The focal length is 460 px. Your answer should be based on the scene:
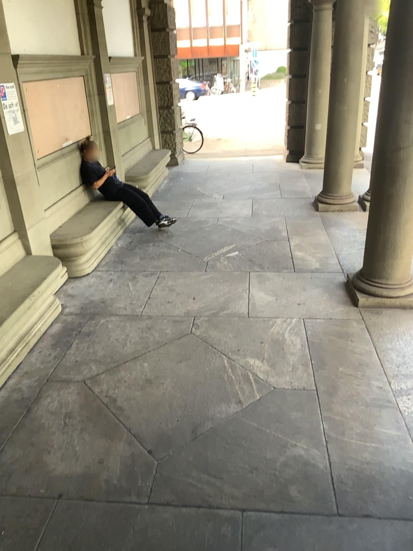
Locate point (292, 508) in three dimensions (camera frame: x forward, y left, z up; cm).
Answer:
(234, -45, -122)

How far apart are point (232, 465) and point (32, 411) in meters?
1.42

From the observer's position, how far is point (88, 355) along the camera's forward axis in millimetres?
3691

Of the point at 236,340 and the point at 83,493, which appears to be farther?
the point at 236,340

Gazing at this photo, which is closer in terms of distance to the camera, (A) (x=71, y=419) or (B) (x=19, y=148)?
(A) (x=71, y=419)

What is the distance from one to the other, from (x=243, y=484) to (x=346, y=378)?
1.20 m

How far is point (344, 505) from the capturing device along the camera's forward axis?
235 cm

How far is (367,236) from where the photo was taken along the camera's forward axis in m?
4.12

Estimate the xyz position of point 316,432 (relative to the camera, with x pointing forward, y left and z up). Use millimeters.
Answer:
(2830, -684, -1008)

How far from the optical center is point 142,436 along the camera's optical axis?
9.33 feet

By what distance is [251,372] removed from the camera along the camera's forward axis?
134 inches

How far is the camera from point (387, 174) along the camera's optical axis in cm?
383

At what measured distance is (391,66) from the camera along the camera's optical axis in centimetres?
372

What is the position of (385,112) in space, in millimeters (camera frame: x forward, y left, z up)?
(3721, -1459, 1280)

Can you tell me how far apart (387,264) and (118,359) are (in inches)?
97.5

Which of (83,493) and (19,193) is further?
(19,193)

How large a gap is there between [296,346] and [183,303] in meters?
1.24

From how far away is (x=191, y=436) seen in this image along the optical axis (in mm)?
2832

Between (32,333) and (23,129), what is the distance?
1889mm

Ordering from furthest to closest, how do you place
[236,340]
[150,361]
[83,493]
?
1. [236,340]
2. [150,361]
3. [83,493]

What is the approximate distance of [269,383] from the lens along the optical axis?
3.29m

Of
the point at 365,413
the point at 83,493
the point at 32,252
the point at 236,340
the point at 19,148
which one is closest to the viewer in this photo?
the point at 83,493

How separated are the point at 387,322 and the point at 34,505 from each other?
3020 millimetres
